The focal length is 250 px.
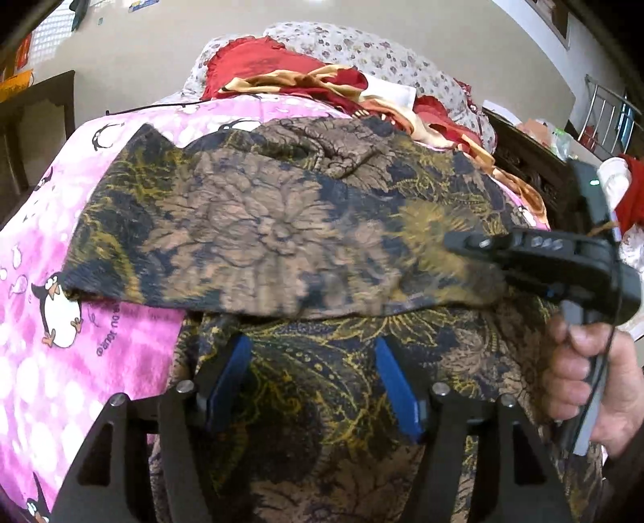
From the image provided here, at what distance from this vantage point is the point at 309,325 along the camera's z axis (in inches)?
4.91

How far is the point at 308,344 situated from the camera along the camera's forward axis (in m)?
0.12

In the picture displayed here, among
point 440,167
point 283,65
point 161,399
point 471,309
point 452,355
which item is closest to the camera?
point 161,399

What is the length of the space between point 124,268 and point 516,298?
1.002 ft

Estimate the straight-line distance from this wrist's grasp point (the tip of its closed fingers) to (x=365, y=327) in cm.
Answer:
3.1

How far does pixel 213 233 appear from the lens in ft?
0.44

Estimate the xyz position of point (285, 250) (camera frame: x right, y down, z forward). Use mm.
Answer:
(-14, -14, 137)

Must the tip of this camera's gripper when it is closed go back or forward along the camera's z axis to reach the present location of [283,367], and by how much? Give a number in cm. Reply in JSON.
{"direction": "back", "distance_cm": 2.4}

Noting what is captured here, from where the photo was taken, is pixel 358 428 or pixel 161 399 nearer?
pixel 161 399

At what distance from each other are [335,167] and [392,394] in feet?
0.58

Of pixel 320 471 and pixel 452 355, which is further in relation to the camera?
pixel 452 355

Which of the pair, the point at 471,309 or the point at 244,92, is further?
the point at 244,92

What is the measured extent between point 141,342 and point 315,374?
0.09 metres

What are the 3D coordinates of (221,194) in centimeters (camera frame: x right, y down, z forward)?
(-6.0, -5.4, 15.2)

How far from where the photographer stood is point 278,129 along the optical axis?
201mm

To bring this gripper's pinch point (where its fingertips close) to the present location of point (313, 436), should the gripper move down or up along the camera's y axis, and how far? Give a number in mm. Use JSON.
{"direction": "down", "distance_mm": 34}

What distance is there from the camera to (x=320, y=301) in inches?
5.09

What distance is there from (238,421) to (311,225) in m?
0.12

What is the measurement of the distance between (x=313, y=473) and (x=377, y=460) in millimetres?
30

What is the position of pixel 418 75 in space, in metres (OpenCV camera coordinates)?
(0.416, -0.779, 0.654)

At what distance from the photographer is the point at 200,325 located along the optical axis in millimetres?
107

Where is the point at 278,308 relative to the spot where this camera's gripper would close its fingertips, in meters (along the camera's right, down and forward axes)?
(-0.016, -0.018, -0.012)

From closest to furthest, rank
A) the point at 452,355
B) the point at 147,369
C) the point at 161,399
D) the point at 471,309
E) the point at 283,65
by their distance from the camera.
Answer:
the point at 161,399
the point at 147,369
the point at 452,355
the point at 471,309
the point at 283,65

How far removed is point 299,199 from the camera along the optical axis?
15.9cm

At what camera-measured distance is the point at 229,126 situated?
0.21 meters

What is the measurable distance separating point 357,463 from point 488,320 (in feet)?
0.48

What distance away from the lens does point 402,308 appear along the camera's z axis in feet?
0.47
